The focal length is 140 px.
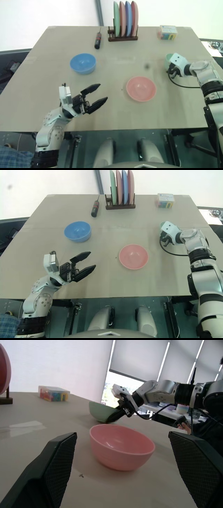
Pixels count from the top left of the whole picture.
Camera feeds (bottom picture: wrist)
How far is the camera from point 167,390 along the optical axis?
15.83 inches

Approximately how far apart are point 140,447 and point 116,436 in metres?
0.065

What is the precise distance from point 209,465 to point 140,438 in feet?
0.862

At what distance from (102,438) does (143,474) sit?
0.401 ft

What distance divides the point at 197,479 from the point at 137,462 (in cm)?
17.1

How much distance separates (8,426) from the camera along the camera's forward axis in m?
0.339

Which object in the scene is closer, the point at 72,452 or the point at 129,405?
the point at 72,452

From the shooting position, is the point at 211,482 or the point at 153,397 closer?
the point at 211,482

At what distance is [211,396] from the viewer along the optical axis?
1.091 feet

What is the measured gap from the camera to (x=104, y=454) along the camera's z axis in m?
0.235

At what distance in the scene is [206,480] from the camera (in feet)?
0.210

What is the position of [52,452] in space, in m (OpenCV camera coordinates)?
(-0.029, 0.013, 0.068)

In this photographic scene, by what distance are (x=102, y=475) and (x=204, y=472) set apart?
0.631ft

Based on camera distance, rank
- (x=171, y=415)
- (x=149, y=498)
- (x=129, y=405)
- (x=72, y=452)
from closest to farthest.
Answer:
(x=72, y=452)
(x=149, y=498)
(x=129, y=405)
(x=171, y=415)

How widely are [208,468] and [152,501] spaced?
6.82 inches

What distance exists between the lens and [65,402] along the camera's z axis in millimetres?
709

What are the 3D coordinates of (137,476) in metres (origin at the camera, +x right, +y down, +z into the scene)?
(0.048, 0.094, 0.255)

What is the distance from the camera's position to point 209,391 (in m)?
0.342

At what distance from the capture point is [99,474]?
239mm

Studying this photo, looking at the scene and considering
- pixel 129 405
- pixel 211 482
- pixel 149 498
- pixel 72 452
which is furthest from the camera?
pixel 129 405

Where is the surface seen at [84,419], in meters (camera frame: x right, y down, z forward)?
(-0.099, -0.021, 0.500)

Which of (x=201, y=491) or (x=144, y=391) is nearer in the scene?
(x=201, y=491)

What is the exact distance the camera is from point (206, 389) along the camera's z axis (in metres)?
0.356
